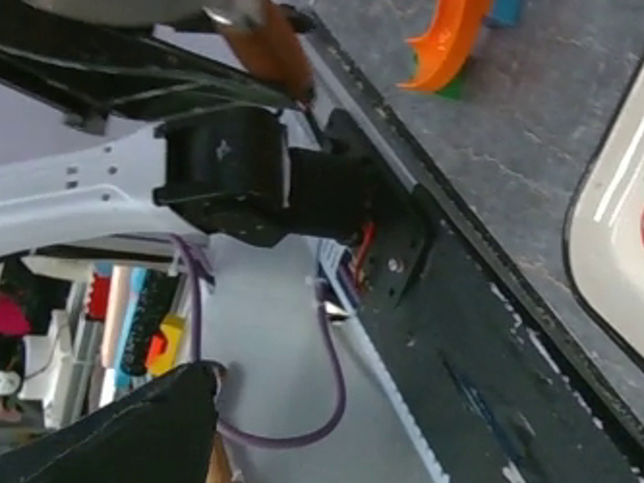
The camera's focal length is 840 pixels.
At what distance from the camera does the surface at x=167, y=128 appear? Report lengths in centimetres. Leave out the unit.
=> 56.8
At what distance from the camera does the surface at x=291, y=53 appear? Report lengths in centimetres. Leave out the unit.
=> 34.7
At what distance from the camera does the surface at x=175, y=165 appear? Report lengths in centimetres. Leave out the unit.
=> 55.6
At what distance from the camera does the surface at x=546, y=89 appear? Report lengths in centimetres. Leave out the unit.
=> 46.4
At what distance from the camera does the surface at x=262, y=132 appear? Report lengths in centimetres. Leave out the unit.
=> 55.8
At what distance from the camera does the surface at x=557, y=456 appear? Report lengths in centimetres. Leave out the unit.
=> 41.6
